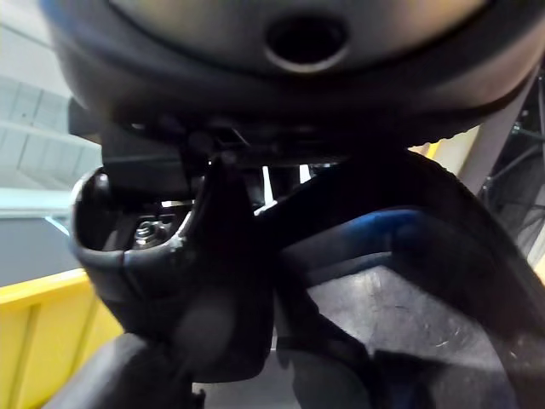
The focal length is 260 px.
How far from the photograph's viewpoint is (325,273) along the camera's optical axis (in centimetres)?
7.0

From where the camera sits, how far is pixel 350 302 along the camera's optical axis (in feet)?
0.215

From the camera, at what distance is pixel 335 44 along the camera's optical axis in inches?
1.77

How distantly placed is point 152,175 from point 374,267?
60mm

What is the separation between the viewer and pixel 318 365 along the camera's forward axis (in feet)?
0.199

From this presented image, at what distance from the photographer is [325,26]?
4.3 cm

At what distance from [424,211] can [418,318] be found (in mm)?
25

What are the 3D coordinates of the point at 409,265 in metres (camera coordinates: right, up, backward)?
(0.033, -0.014, -0.064)

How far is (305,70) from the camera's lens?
4.9 cm

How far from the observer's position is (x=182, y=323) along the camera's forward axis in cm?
6.0

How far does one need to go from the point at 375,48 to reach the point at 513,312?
6.7 cm

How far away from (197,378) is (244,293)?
0.022 metres

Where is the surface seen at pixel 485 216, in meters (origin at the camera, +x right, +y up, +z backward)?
(0.055, -0.002, -0.068)

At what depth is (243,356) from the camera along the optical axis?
0.069 m

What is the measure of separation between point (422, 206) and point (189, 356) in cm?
6.6

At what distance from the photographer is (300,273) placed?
0.072 metres

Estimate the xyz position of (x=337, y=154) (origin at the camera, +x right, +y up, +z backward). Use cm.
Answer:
(1.5, 1.4, -6.7)
